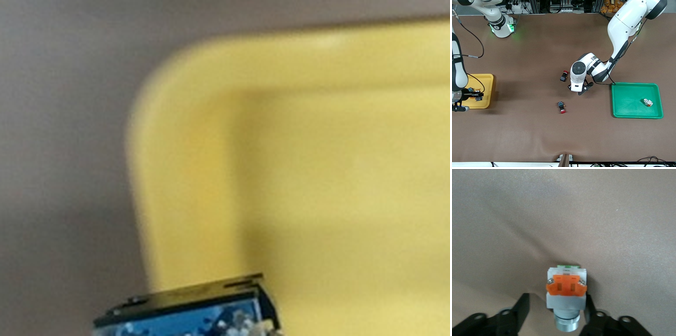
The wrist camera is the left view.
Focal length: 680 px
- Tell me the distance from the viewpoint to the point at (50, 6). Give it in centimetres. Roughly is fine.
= 22
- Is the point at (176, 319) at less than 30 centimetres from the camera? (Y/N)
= Y.
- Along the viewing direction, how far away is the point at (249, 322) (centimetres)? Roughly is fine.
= 13
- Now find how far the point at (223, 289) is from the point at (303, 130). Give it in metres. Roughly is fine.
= 0.09
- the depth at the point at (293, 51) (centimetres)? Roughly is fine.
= 19
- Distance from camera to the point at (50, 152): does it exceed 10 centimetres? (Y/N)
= Y.
